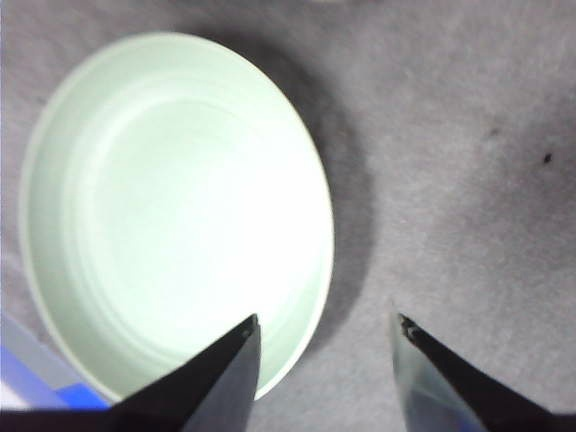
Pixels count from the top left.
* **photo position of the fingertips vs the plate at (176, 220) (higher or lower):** Lower.
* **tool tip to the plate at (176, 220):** 16 centimeters.
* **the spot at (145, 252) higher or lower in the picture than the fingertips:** Higher.
